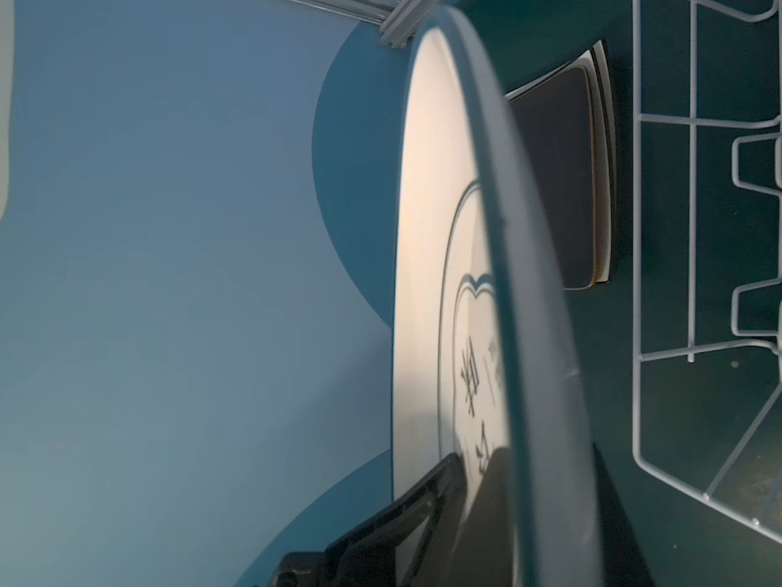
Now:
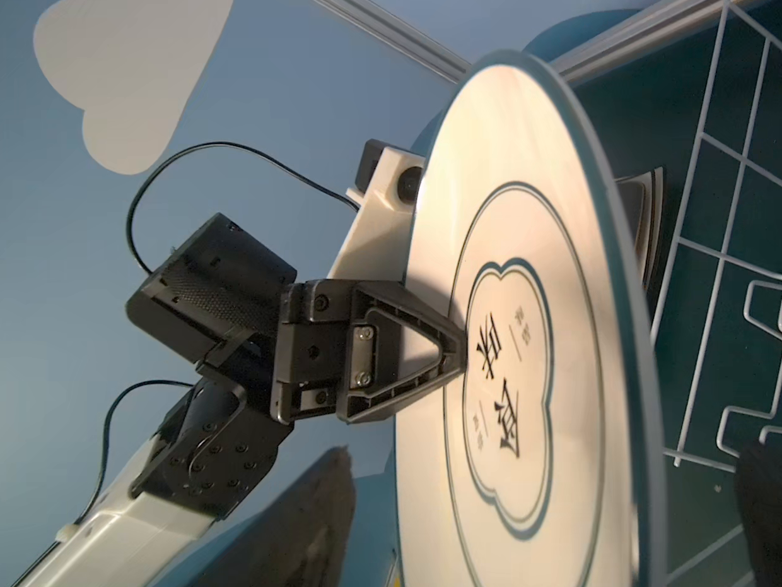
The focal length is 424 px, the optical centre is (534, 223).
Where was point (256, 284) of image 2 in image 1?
moved
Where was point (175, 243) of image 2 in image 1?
[75, 305]
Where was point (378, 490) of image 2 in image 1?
hidden
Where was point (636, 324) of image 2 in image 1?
moved
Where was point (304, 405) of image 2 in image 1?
moved
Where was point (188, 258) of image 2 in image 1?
moved
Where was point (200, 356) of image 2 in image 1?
moved
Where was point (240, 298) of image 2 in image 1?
moved
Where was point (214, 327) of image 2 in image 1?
moved
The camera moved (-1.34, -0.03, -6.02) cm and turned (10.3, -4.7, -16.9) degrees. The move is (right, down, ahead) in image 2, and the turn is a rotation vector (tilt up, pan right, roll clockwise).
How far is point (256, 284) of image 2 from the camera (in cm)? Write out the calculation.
Match in image 1: it moved, so can't triangulate
Estimated depth ≈ 24.6 cm
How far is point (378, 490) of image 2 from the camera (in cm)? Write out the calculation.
Match in image 1: hidden, so can't triangulate
Estimated depth ≈ 74.4 cm
